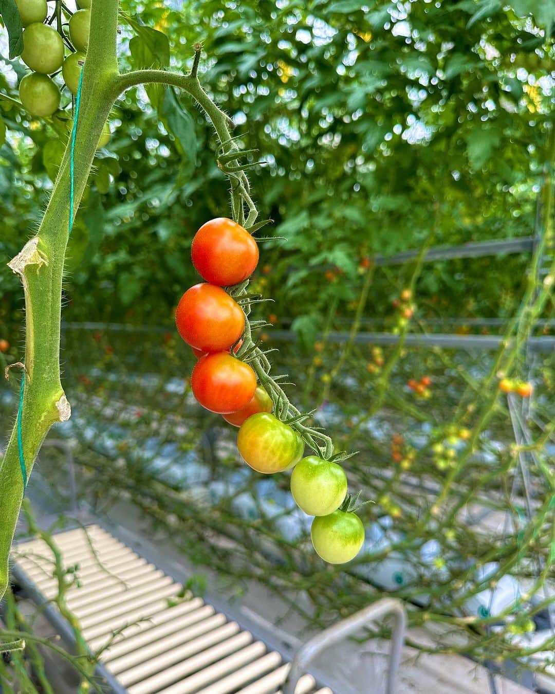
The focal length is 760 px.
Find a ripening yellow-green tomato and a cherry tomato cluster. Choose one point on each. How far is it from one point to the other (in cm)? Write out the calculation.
Ripening yellow-green tomato: at (269, 443), depth ≈ 33.0 cm
Cherry tomato cluster: at (251, 398), depth ≈ 34.9 cm
Gap across the image ≈ 2.1 cm
Depth gap = 34.9 - 33.0 = 1.9 cm
Distance = √(gap across the image² + depth gap²) = √(2.1² + 1.9²) = 2.8 cm
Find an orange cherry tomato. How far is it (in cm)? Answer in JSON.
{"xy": [209, 318], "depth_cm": 32.8}
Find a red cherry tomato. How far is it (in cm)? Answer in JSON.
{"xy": [224, 253], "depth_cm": 32.8}
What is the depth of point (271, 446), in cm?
33.0
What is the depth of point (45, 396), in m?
0.32
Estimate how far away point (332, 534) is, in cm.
34.0
